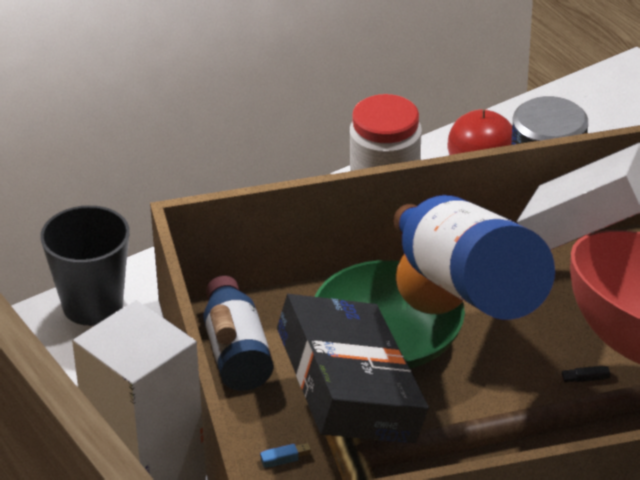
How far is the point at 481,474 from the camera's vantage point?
1.656 m

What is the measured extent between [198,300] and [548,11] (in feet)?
5.451

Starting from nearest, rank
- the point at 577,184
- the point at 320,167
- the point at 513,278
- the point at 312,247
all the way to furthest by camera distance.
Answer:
the point at 513,278 → the point at 577,184 → the point at 312,247 → the point at 320,167

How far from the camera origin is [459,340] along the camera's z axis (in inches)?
76.37

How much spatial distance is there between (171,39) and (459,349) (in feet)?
1.637

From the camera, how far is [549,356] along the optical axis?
1921 millimetres

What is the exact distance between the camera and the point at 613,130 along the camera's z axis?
199.3 cm

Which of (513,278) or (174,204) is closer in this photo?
(513,278)

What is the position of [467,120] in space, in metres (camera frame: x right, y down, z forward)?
(0.149, -0.121, 2.102)

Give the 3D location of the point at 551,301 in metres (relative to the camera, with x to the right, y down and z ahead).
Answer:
(0.221, 0.059, 1.980)

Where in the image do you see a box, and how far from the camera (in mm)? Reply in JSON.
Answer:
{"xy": [351, 369], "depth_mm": 1764}

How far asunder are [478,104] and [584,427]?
0.754 m

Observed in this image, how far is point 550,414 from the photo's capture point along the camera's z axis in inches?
72.02

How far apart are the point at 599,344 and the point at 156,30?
0.587 metres

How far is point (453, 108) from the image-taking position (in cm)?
250.4

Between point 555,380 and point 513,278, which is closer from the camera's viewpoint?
point 513,278

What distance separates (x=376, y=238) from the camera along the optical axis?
6.552 ft

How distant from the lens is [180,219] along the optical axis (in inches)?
75.79
